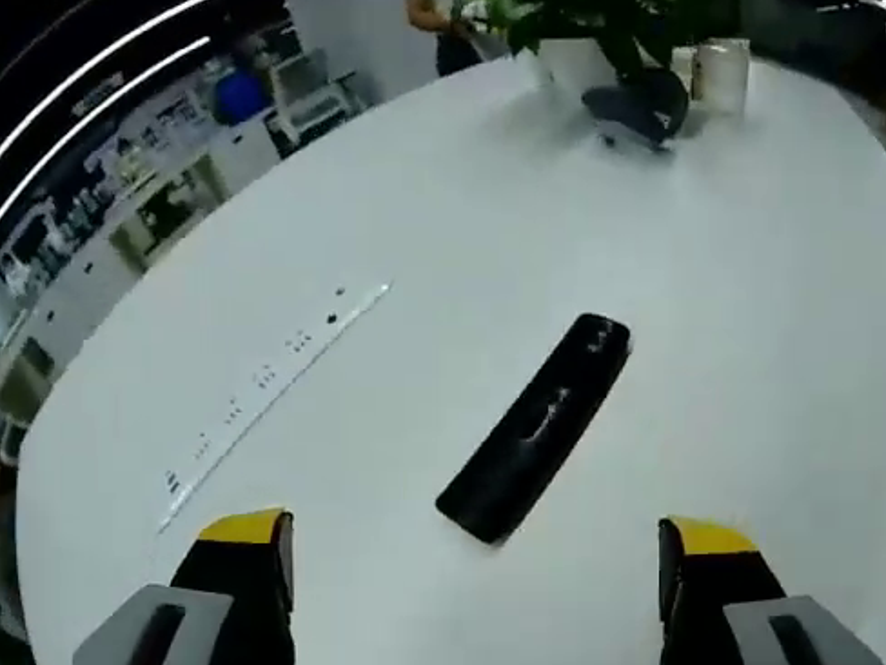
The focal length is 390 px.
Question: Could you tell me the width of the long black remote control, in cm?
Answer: My estimate is 4.0 cm.

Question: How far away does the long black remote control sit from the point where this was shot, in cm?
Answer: It's 19.1 cm away.

